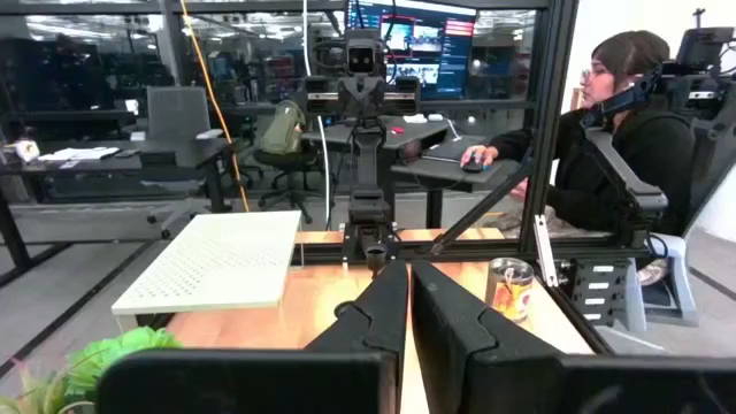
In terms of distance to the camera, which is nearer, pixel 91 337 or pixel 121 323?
pixel 121 323

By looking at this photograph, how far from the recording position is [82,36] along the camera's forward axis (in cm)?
327.6

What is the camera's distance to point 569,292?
0.874 metres

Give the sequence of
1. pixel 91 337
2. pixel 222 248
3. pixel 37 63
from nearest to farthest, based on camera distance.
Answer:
pixel 222 248
pixel 91 337
pixel 37 63

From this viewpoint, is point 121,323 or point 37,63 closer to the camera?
point 121,323

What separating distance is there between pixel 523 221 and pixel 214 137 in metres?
2.480

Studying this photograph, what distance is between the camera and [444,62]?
1.483 metres

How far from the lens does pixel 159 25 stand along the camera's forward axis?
3.321 m

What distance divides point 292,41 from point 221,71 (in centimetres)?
72.0

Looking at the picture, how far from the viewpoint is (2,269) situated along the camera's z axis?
2429mm

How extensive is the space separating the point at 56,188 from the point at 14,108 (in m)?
0.760

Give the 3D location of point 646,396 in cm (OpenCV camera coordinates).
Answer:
(2.6, 1.8, 3.5)

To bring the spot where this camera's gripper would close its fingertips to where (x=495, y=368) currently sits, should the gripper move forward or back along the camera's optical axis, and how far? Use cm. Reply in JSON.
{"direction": "back", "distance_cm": 5.8}

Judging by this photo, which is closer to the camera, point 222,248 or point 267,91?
point 222,248

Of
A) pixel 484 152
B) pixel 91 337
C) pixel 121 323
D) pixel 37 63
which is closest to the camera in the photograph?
pixel 121 323

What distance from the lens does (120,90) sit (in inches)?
134.68

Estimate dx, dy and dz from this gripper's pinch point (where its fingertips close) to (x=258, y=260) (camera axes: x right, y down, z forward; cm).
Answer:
(-18.9, 5.9, 47.8)

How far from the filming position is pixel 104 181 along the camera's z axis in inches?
139.08

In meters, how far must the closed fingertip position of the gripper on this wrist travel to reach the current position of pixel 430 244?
0.753

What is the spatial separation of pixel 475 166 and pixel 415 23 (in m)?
0.570

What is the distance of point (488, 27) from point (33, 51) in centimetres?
404.3

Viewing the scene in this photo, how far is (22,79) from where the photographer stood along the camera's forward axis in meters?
3.289

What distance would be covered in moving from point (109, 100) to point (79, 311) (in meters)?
2.246

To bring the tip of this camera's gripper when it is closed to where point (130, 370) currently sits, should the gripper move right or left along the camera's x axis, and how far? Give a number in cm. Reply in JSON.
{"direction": "left", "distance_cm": 3.3}

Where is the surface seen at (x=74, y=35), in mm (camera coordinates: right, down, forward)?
(-2637, -1559, 3266)

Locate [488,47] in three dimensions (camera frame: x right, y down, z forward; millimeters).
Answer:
(1074, -1504, 3412)

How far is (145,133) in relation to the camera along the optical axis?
3.025 m
